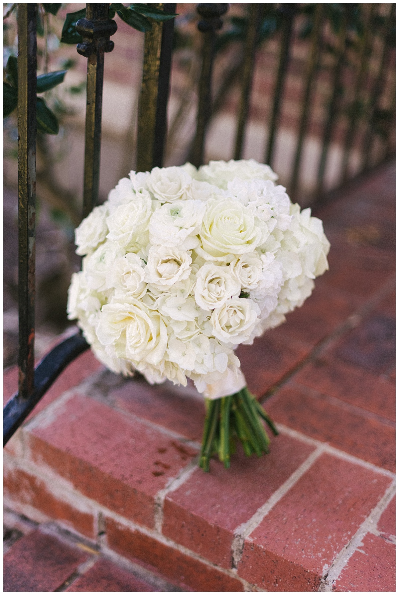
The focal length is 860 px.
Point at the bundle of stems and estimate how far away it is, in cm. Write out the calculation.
Position in the image: (234, 427)
Endpoints: (199, 458), (260, 405)
Apparent size = sqrt((260 - 199)^2 + (458 - 405)^2) = 81 px
Real size ≈ 9.0 cm
Depth = focal length * real size / apparent size = 860 * 9.0 / 81 = 95.6 cm
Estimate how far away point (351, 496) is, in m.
0.940
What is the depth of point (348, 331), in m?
1.253
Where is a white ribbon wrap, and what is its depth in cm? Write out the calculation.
Position in the image: (226, 385)
Endpoints: (204, 396), (243, 375)
Apparent size = sqrt((243 - 204)^2 + (396 - 375)^2) = 44 px
Real size ≈ 4.7 cm
Depth = focal length * real size / apparent size = 860 * 4.7 / 44 = 91.9 cm
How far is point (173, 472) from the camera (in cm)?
95.9
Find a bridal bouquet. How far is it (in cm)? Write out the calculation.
Position in the image: (196, 283)
Endpoints: (201, 167), (201, 466)
Apparent size = 466 - 167 = 299 px
Real size ≈ 28.6 cm
Depth = focal length * real size / apparent size = 860 * 28.6 / 299 = 82.3 cm
